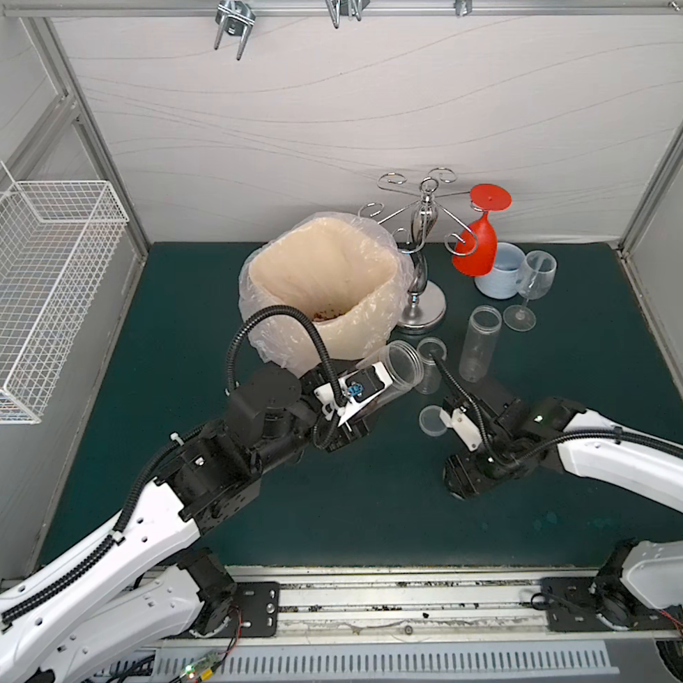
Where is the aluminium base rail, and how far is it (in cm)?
(476, 606), 76.6 cm
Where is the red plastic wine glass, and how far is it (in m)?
(469, 258), 1.028 m
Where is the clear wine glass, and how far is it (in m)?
(536, 277), 0.996 m
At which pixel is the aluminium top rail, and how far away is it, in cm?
(10, 1), 78.7 cm
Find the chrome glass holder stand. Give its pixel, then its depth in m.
(424, 308), 1.125 m
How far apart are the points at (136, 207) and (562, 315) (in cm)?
98.9
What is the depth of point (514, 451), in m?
0.612
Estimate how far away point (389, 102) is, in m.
0.989
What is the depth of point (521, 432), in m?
0.613
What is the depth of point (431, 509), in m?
0.854
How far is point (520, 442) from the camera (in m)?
0.615
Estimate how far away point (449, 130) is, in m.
1.033
